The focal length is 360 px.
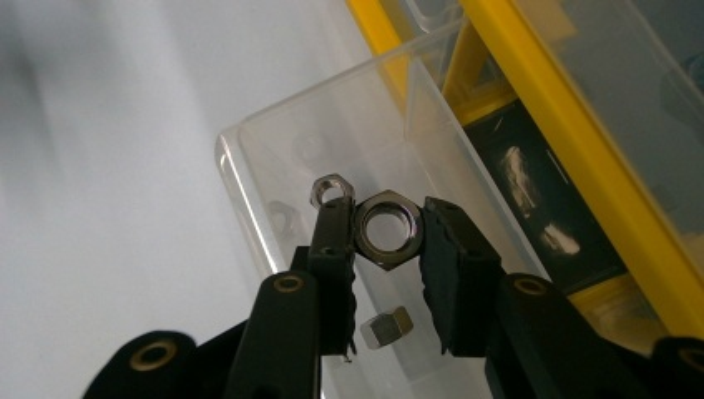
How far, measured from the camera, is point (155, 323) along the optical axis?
214 mm

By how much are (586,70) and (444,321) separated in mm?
81

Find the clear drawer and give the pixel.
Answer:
(332, 157)

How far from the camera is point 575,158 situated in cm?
10.2

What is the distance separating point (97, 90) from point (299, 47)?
15.0cm

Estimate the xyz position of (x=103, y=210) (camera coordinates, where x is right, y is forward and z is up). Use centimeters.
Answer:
(-16.2, 23.5, -0.7)

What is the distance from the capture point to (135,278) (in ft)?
0.728

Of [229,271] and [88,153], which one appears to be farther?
[88,153]

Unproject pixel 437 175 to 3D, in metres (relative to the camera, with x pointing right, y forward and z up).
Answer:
(0.050, 0.211, 0.014)

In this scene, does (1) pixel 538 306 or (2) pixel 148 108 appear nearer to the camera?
(1) pixel 538 306

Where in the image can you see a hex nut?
(384, 230)

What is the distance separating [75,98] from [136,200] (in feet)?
0.316

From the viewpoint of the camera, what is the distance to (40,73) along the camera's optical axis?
26.6 cm

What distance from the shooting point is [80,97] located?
25.8 cm

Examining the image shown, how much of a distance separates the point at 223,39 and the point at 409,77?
17.8 cm

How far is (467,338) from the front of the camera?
0.075 m

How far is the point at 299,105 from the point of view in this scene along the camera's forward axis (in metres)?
0.129

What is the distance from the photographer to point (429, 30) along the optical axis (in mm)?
136

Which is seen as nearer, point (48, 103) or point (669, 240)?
point (669, 240)
